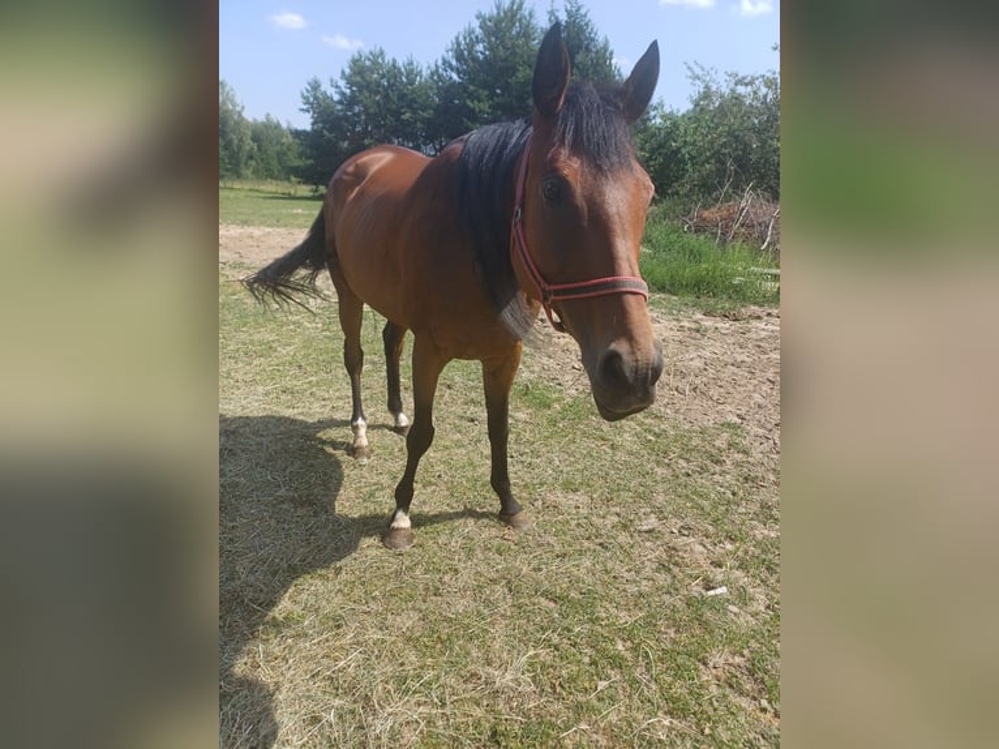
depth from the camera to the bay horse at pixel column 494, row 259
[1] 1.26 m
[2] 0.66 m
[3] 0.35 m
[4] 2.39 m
4
